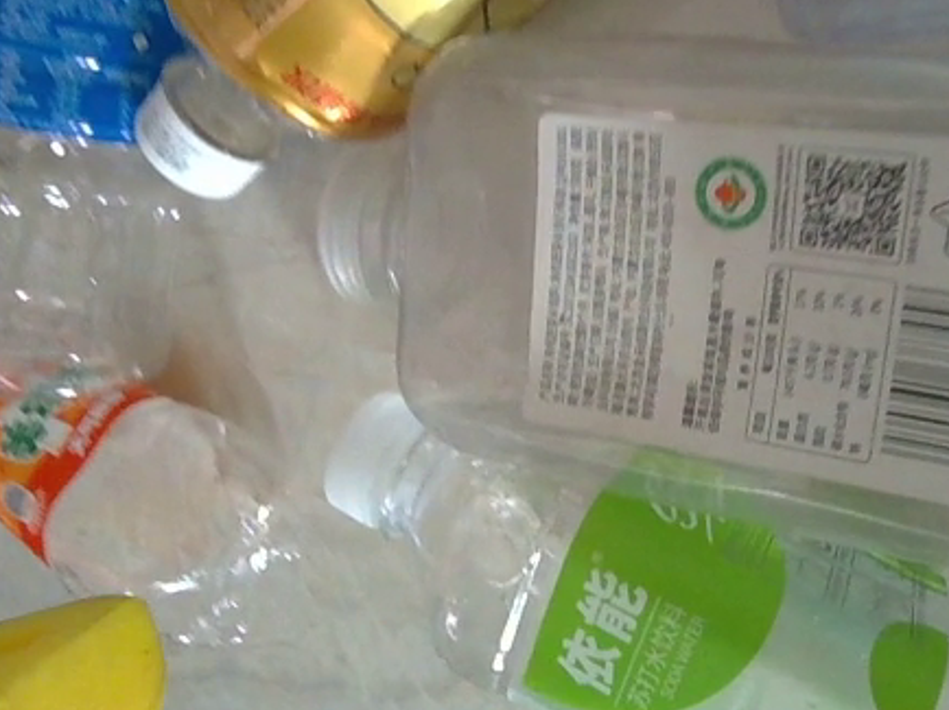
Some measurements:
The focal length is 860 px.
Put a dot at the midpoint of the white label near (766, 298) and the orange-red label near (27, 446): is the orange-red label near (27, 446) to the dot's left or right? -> left
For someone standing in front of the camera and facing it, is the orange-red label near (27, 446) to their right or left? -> right
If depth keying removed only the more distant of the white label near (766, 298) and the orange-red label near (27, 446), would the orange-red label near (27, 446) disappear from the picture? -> yes
